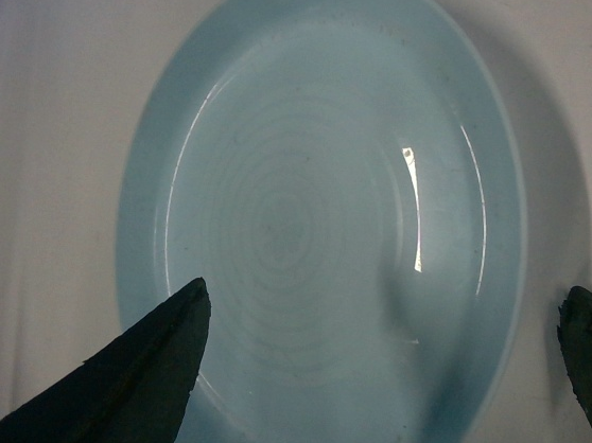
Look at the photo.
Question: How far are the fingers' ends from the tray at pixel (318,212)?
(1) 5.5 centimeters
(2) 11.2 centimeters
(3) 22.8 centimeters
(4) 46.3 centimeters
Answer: 1

